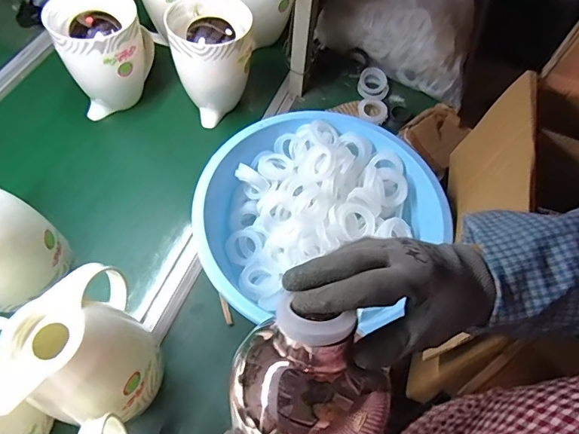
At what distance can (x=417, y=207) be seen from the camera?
2.273 feet

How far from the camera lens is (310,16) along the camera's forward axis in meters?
0.75

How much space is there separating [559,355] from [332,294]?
0.27 meters

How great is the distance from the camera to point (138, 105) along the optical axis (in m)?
0.89

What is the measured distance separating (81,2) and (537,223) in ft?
2.61

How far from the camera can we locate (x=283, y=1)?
878mm

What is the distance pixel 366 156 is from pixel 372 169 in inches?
1.60

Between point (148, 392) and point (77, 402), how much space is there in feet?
0.37

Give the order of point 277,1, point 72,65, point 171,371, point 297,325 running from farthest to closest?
point 277,1 > point 72,65 > point 171,371 > point 297,325

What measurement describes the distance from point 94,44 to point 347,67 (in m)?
0.55

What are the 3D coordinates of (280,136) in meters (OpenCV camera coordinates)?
(-0.016, -0.134, 0.691)

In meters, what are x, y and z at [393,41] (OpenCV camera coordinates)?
(0.219, -0.368, 0.881)

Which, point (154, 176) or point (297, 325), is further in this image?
point (154, 176)

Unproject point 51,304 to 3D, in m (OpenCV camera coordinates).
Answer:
(-0.271, 0.099, 0.477)

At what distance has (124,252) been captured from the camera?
0.70 metres

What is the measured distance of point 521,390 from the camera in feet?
1.09

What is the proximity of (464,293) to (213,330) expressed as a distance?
17.76 inches

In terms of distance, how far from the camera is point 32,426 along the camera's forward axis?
53.0cm

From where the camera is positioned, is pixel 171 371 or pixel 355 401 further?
pixel 171 371

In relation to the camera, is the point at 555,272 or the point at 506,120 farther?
the point at 506,120

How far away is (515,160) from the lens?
64.0 centimetres

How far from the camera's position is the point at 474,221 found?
36.1cm

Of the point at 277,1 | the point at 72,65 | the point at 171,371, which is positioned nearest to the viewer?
the point at 171,371
